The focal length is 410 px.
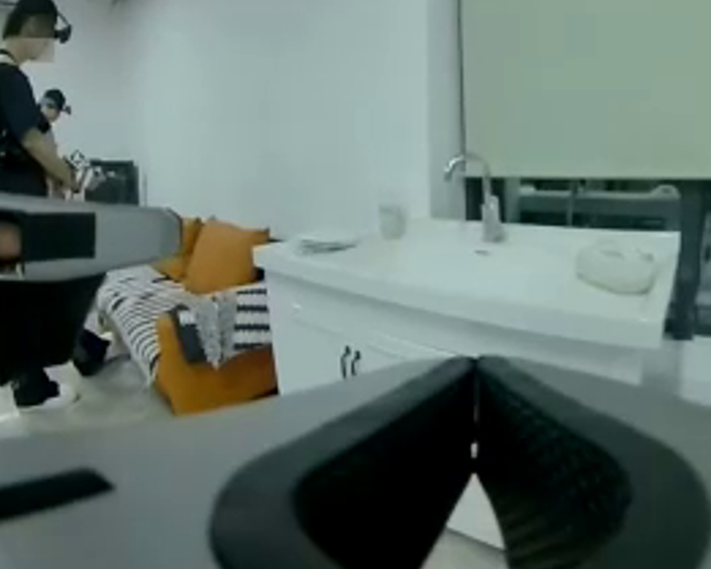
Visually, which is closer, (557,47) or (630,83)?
(630,83)

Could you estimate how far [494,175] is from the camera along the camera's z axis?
4.281ft

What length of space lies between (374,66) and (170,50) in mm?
2003

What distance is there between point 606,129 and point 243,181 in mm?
1716

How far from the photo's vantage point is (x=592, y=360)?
24.50 inches

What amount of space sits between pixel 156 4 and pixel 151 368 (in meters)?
2.714

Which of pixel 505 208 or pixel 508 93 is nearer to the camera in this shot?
pixel 508 93

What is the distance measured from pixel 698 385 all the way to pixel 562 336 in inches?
25.79

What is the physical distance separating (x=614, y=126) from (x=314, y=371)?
1103mm

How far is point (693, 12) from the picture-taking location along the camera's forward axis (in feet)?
2.240

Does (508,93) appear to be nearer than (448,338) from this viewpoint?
No

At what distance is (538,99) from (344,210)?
840 mm

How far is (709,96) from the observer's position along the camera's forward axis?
2.434 feet

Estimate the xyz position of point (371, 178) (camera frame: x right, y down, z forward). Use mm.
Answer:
(50, -375, 1463)

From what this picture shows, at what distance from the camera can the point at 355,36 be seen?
135.0 centimetres

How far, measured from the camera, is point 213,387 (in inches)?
60.47

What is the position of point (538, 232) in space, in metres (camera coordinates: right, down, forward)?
(0.499, -0.126, 1.064)

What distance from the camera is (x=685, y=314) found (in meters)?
1.052

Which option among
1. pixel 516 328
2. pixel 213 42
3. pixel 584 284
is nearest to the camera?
pixel 516 328

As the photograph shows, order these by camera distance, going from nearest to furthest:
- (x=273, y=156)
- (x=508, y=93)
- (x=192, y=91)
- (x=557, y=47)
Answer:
(x=557, y=47)
(x=508, y=93)
(x=273, y=156)
(x=192, y=91)

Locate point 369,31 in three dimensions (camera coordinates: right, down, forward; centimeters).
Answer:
(0.6, -89.2, 130.0)

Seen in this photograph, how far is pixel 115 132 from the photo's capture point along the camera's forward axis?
3608 millimetres

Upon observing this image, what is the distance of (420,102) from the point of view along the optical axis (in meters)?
1.229
